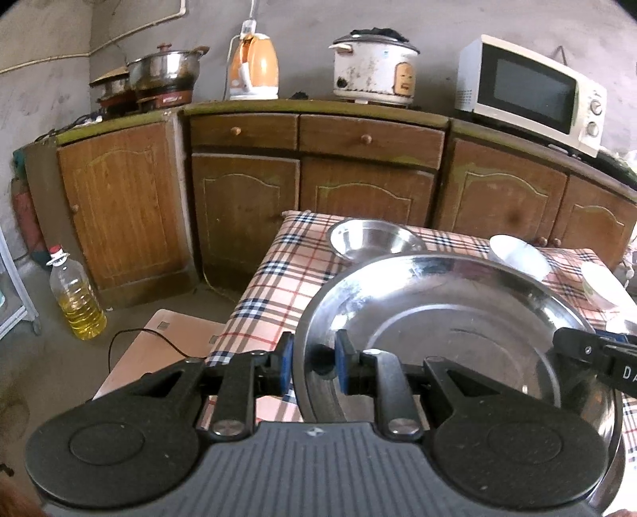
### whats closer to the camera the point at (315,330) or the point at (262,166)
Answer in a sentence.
The nearer one is the point at (315,330).

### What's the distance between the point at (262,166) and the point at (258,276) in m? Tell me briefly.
0.471 m

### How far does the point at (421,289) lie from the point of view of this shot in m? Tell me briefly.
Maybe 0.211 m.

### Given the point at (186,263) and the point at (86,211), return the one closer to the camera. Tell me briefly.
The point at (86,211), it seems.

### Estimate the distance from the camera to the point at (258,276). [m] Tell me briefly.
0.466 m.

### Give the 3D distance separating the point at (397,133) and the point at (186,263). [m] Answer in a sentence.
They're about 0.852 m apart.

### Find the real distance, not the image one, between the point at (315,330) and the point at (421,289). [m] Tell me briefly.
Around 0.093 m, point to point.

